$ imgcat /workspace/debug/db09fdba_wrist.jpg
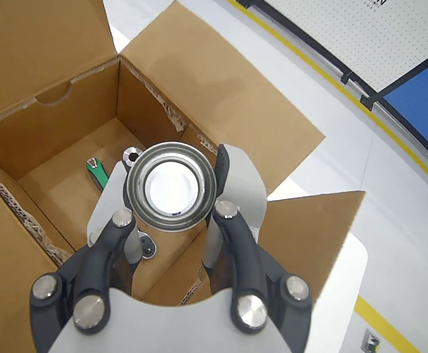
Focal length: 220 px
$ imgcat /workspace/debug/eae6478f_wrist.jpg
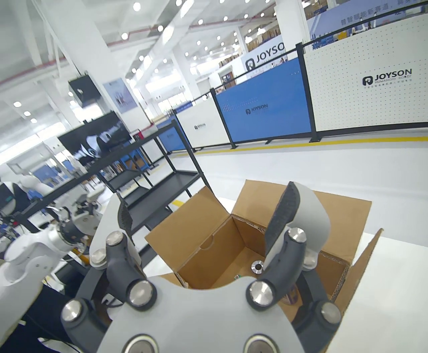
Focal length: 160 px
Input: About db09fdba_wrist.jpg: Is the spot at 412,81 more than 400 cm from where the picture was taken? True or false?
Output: false
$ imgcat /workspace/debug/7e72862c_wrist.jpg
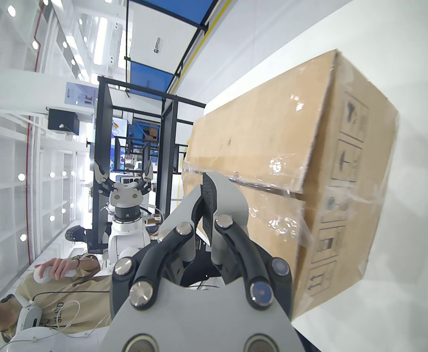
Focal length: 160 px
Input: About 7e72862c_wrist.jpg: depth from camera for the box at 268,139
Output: 17.2 cm
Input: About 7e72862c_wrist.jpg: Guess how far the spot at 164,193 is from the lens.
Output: 88.2 cm
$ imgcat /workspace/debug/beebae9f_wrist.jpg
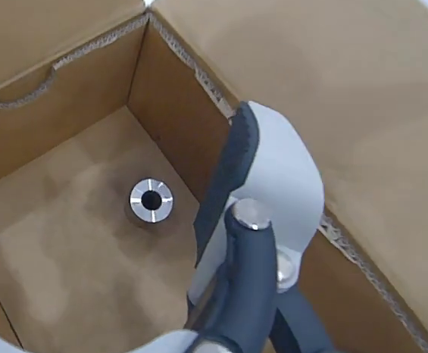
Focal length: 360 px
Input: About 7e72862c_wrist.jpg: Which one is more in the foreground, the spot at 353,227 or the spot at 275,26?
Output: the spot at 353,227
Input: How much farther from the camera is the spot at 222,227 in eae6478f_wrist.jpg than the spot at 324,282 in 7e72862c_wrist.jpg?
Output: 31.9 cm
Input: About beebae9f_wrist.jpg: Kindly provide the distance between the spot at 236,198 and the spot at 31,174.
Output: 31.8 cm
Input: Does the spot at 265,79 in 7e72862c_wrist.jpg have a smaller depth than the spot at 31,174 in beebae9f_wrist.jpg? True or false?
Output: false
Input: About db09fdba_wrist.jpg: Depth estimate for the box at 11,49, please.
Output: 18.8 cm
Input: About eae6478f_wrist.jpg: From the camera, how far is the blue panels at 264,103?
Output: 244.7 cm
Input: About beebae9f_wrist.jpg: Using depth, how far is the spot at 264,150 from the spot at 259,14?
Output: 18.7 cm
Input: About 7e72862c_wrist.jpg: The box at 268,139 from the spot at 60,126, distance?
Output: 387.8 cm
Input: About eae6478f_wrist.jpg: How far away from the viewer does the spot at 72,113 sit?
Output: 365.5 cm
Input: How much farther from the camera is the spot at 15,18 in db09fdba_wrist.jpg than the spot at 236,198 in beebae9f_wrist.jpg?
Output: 8.4 cm
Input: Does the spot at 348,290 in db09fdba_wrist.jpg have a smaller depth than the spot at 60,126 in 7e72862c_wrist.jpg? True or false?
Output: true
